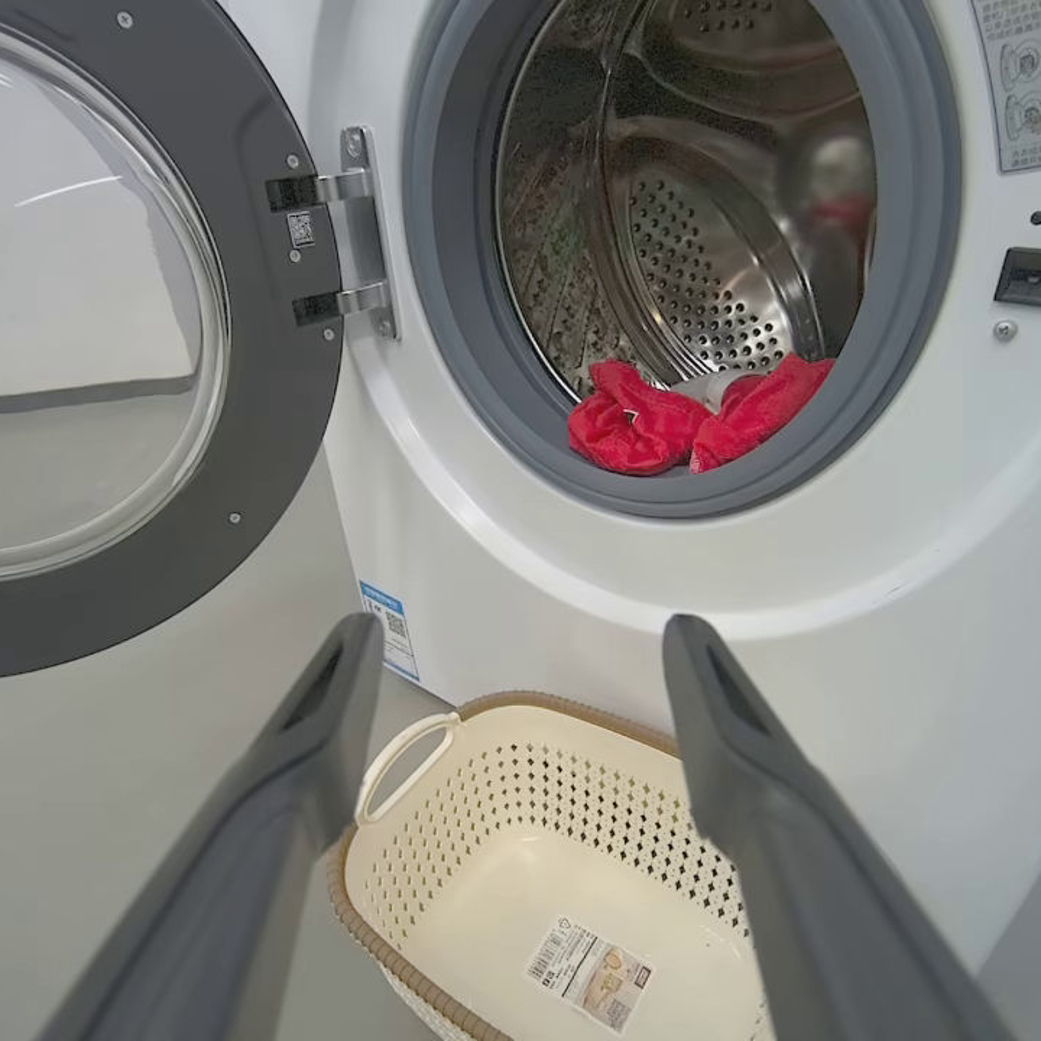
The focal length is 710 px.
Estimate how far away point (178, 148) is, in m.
0.405
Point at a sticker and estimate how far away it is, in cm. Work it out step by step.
Position in the image: (580, 970)
Endpoints: (539, 944), (638, 1001)
Size in pixels = √((638 - 539)² + (1001 - 944)²) = 114 px
Actual size ≈ 7.7 cm
Depth = focal length · actual size / size in pixels = 710 · 7.7 / 114 = 48.0 cm
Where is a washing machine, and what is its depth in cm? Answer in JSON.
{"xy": [41, 255], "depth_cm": 38.9}
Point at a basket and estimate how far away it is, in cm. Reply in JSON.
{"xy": [529, 869], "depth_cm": 57.0}
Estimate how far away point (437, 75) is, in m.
0.417
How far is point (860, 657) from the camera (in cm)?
38.2
